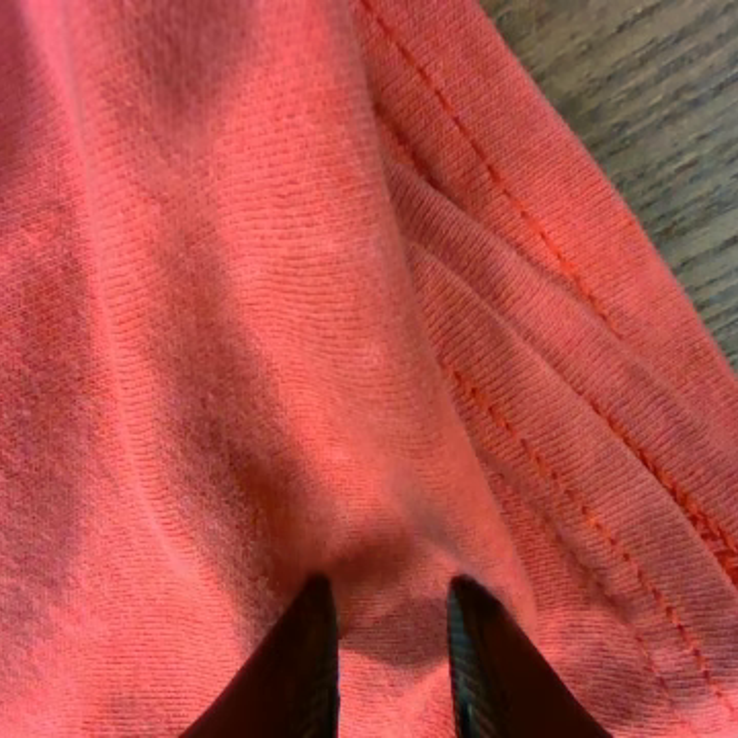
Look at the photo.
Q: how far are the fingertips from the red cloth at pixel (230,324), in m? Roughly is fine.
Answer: 0.05
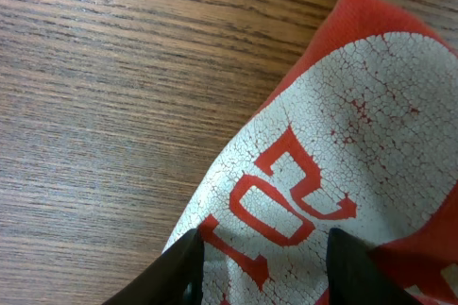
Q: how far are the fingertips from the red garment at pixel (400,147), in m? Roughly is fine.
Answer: 0.05
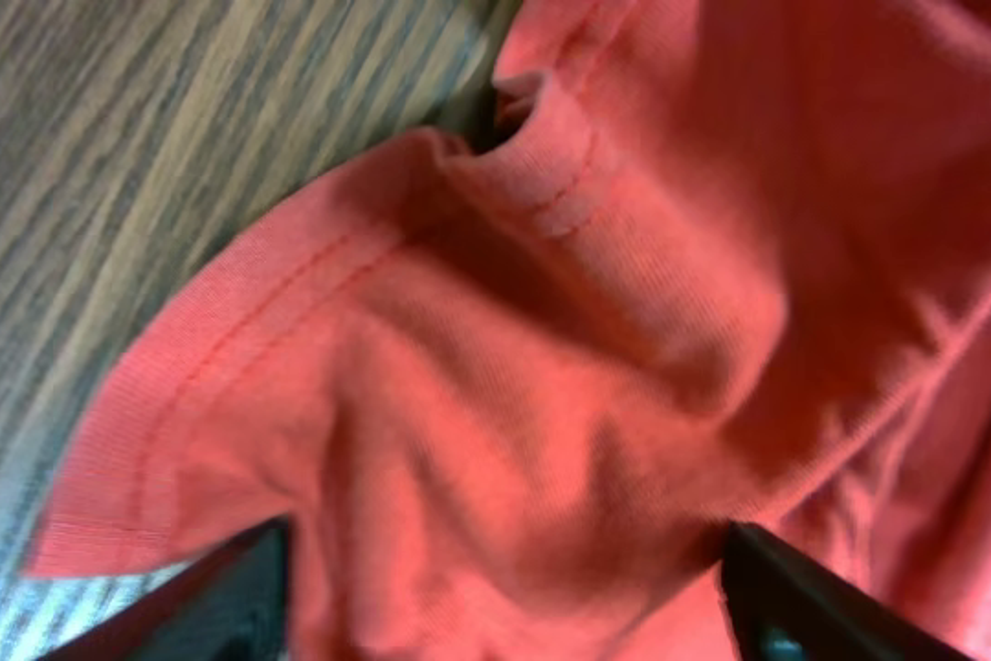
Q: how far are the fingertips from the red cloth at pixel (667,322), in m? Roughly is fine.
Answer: 0.04
